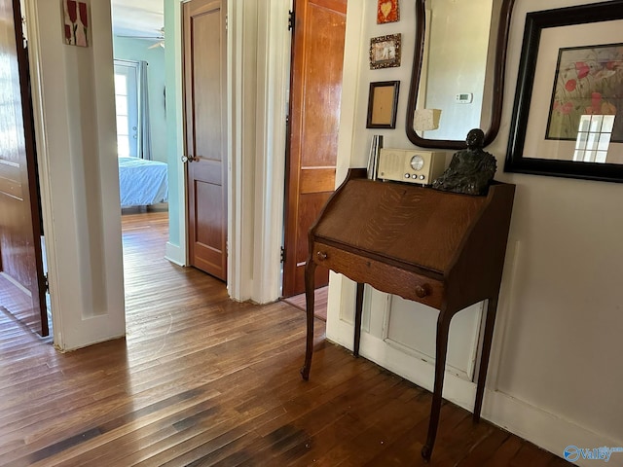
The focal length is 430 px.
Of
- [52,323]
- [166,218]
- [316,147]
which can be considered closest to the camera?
[52,323]

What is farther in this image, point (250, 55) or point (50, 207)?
point (250, 55)

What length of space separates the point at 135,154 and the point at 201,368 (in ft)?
20.2

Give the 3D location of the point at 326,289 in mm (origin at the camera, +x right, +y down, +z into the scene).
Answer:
(121, 447, 3465)

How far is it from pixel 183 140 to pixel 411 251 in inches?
100.0

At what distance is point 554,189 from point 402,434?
1153 millimetres

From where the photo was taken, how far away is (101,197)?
231 centimetres

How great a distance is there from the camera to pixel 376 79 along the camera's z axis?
215 cm

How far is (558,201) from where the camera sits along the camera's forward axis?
1634mm

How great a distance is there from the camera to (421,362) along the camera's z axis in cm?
214

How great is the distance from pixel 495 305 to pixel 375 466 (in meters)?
0.80

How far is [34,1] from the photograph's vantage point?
77.2 inches

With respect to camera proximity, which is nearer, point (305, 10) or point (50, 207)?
point (50, 207)

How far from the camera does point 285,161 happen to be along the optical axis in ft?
9.75

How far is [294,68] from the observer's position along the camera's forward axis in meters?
2.83

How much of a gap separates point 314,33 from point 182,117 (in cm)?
132

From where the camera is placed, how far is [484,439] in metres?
1.80

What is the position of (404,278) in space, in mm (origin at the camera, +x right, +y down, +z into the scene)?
(356, 173, 1660)

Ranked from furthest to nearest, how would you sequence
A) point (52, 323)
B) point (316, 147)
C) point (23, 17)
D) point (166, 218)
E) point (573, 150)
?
point (166, 218) > point (316, 147) > point (52, 323) > point (23, 17) > point (573, 150)

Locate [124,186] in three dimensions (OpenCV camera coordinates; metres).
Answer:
(-2.41, -0.61, 5.57)

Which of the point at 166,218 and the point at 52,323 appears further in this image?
the point at 166,218

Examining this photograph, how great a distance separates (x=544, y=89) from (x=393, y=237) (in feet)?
2.57

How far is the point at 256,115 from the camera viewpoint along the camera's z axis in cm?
284
